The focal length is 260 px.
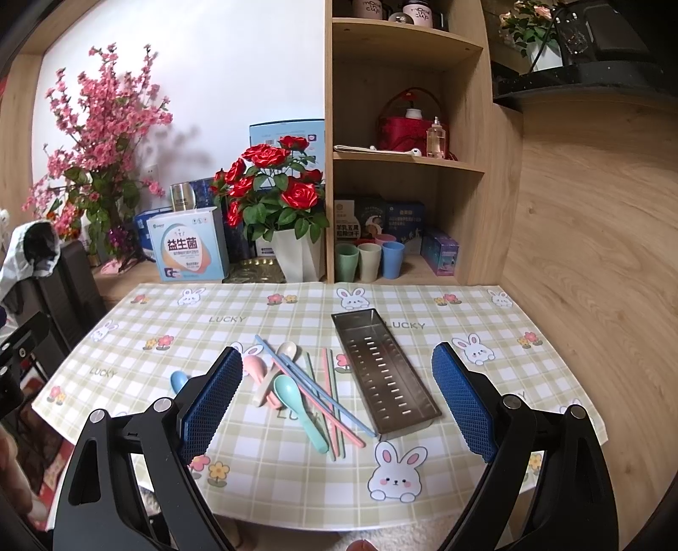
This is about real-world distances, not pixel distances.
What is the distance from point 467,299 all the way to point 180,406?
0.718m

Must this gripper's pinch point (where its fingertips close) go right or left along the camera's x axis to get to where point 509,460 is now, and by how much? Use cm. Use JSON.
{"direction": "right", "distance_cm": 4.5}

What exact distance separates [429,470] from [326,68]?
0.792 m

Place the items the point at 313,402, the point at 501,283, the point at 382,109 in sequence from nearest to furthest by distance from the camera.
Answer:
the point at 313,402 < the point at 501,283 < the point at 382,109

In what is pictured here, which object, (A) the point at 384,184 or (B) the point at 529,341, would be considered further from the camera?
(A) the point at 384,184

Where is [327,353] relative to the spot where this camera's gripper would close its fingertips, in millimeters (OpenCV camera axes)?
(-15, 101, 360)

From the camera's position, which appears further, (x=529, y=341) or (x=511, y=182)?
(x=511, y=182)

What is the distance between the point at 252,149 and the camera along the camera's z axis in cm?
58.6

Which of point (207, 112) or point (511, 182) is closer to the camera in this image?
point (511, 182)

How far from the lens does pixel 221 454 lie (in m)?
0.289

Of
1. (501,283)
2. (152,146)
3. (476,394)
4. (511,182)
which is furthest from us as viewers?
(152,146)

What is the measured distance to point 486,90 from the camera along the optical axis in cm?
47.5

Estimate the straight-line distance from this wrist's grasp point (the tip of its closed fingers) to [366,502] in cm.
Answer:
26.2

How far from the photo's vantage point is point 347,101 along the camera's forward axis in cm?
77.5

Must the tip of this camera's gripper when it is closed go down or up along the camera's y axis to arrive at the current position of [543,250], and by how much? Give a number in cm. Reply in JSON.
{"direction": "up", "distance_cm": 11.7}

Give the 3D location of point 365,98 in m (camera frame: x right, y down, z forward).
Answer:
(0.112, -0.654, 0.764)

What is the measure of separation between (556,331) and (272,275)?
849 millimetres

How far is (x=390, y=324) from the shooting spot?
57.0 centimetres

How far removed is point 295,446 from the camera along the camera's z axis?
0.313 metres

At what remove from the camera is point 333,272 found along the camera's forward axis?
0.716m

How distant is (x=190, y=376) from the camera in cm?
41.7

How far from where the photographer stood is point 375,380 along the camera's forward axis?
1.400ft

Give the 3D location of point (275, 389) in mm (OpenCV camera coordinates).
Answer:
(-95, 174, 390)

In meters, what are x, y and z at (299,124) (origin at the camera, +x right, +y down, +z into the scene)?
(-0.118, -0.538, 0.777)

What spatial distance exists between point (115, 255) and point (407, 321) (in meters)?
1.293

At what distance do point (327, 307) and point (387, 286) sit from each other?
19.7 cm

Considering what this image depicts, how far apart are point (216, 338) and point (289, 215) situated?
0.328 meters
